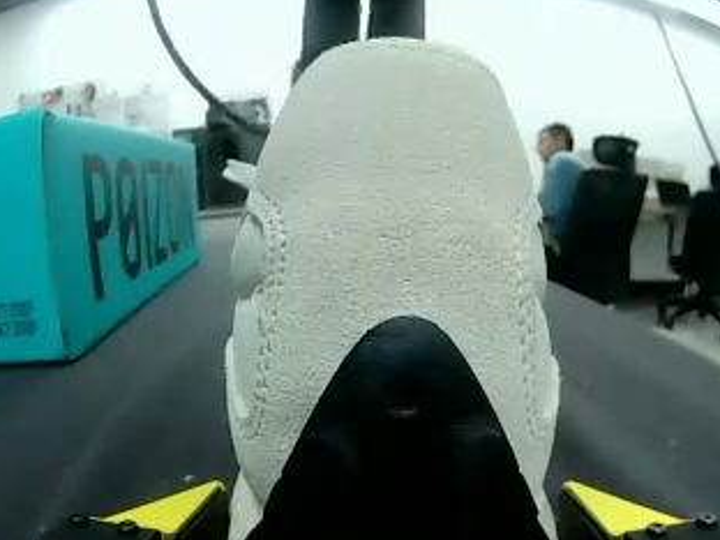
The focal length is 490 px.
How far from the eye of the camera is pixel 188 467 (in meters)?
0.161

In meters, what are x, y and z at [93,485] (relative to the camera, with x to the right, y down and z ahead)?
(-0.098, 0.074, 0.145)

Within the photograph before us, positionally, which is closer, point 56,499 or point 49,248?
point 56,499

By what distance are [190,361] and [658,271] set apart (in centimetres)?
392.4

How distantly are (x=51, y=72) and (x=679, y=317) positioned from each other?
15.716ft

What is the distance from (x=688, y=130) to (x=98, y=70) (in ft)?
14.922

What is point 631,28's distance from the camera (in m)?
3.101

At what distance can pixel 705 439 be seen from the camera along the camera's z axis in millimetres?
155

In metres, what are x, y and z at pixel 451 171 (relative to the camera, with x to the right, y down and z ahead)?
(0.014, -0.016, 0.077)

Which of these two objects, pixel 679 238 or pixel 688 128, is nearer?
pixel 679 238

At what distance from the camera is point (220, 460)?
0.166 meters

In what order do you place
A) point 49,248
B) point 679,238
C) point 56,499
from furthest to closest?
point 679,238 → point 49,248 → point 56,499

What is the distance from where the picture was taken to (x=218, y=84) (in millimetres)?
2931

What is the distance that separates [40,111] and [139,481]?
0.222 metres

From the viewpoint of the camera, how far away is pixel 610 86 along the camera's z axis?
3.178 metres

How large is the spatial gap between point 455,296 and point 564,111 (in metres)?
3.636

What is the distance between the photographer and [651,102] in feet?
10.554

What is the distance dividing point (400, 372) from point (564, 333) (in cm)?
26.9

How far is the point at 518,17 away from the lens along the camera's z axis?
3.050 m

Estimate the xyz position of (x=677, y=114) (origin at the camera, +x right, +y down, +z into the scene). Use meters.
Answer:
(2.549, -1.359, 3.245)

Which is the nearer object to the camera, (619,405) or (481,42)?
(619,405)

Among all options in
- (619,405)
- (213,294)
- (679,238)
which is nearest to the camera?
(619,405)

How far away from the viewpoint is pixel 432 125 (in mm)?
78
